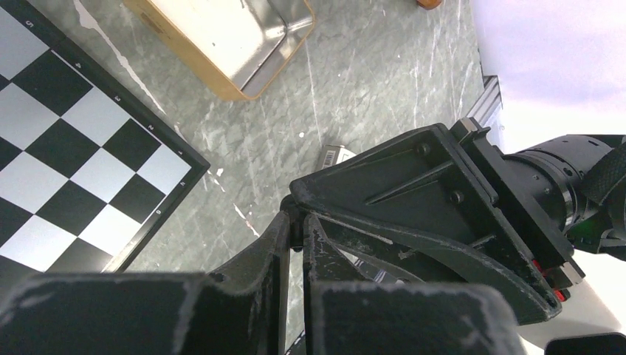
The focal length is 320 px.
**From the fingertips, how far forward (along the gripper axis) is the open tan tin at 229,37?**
Still 22.2 centimeters.

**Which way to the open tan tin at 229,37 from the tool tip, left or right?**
From what I can see, left.

